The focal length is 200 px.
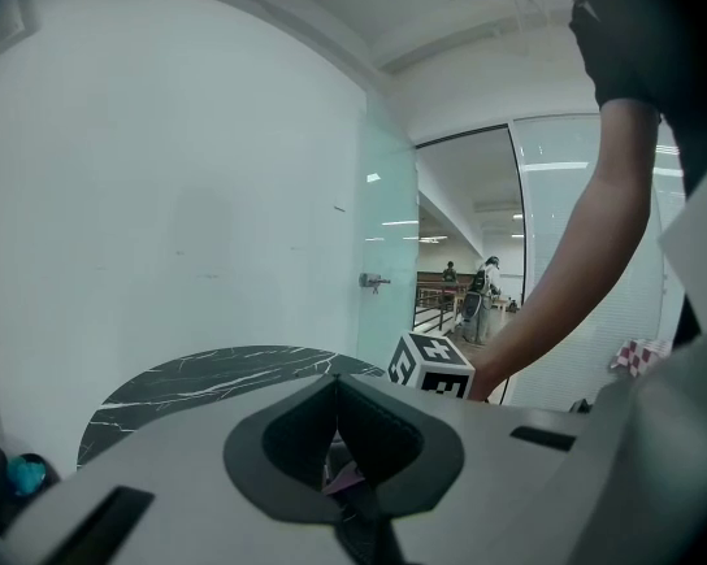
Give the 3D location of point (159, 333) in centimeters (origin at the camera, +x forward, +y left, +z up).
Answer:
(47.4, 65.6, -17.7)

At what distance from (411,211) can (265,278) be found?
1.406 metres

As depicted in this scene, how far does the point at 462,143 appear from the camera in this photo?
180.9 cm

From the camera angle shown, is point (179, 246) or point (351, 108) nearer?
point (179, 246)

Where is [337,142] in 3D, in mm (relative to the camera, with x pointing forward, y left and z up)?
(1032, 84, 850)

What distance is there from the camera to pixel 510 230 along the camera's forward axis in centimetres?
406.1

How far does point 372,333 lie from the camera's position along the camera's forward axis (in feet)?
4.407

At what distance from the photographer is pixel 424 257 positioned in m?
4.662

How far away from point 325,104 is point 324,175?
1.645 feet

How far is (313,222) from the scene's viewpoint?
3.152ft

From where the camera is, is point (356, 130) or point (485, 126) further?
point (485, 126)

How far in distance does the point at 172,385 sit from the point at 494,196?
4816 millimetres

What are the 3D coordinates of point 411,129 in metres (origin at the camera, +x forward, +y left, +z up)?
(1.679, -0.619, 1.559)

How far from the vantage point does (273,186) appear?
2.554 ft

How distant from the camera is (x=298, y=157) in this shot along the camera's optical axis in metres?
0.855

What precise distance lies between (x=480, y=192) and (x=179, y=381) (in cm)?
451.7

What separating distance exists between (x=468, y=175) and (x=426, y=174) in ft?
2.619

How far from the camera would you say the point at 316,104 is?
35.12 inches

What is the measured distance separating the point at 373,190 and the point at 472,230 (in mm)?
3951

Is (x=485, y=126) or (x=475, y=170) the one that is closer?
(x=485, y=126)

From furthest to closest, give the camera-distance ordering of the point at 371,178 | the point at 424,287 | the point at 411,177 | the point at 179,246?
the point at 424,287 → the point at 411,177 → the point at 371,178 → the point at 179,246

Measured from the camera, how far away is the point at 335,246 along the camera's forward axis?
1.078 m

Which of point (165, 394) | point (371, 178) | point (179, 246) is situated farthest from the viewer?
point (371, 178)
